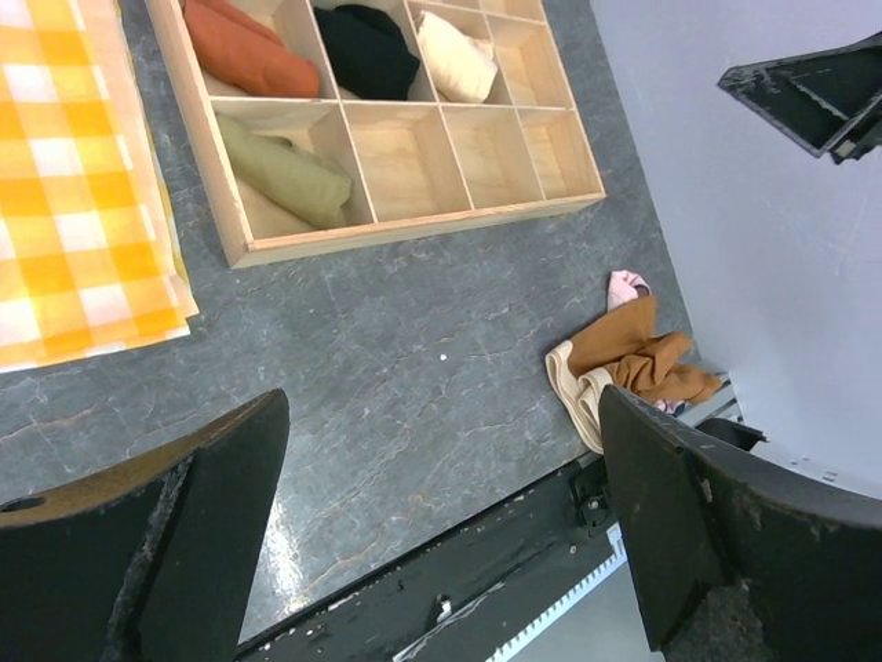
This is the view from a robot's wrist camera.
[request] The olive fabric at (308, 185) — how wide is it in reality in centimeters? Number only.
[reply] 4.7
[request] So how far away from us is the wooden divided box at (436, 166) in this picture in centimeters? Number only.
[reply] 53.6
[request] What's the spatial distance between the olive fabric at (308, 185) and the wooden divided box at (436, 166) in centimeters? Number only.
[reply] 15.8
